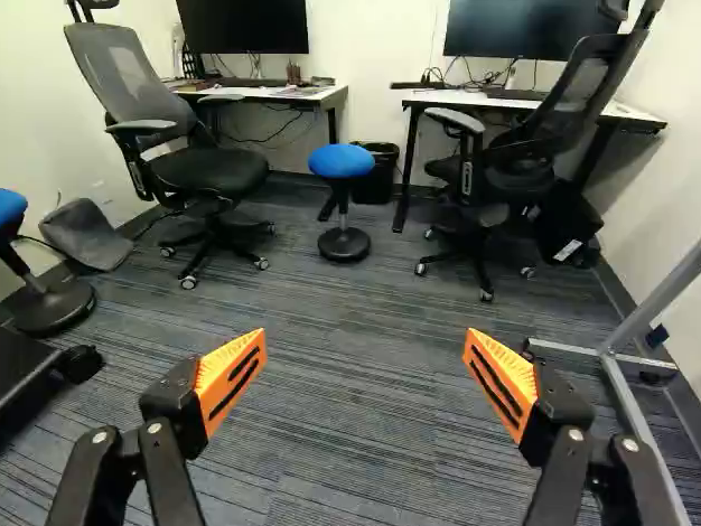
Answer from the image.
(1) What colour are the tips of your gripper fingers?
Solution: The tips of my gripper fingers are orange.
(2) Which one is more distant from the lens: pixel (117, 76) or pixel (300, 496)?
Solution: pixel (117, 76)
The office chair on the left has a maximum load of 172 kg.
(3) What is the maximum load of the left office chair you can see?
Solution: 172 kg
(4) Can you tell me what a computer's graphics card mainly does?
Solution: A graphics card mainly renders images and video so they can be shown on a display.
(5) What depth would a depth sensor at the camera report for pixel (360, 11)? [cm]
Solution: 171
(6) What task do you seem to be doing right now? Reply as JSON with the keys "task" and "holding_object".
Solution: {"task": "none clear; the gripper is open and facing an office area", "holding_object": false}
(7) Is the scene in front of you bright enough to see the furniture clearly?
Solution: Yes, the room is well lit and the furniture is easy to make out.
